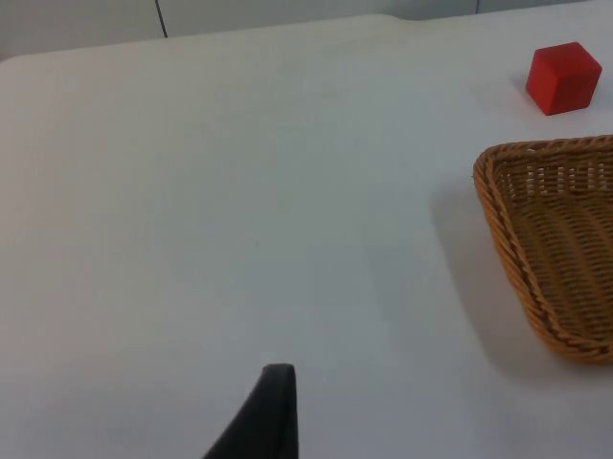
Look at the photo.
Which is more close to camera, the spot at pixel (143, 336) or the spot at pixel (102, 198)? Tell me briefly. The spot at pixel (143, 336), by the look of it.
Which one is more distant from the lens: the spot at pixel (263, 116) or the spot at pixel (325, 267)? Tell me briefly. I think the spot at pixel (263, 116).
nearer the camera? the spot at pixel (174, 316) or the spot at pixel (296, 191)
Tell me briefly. The spot at pixel (174, 316) is closer to the camera.
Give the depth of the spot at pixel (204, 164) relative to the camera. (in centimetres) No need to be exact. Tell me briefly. I'd say 59 centimeters.
